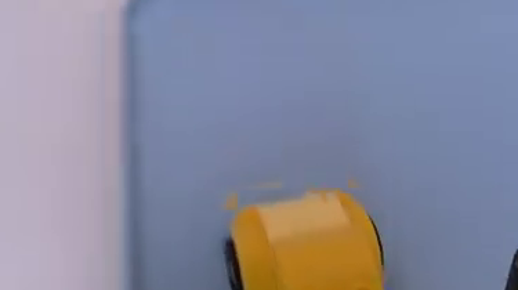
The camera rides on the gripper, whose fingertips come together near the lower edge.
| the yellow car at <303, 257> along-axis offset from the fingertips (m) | 0.07 |
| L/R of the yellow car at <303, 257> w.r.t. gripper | right |
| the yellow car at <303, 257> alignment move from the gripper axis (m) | right: 0.02, down: 0.06 |
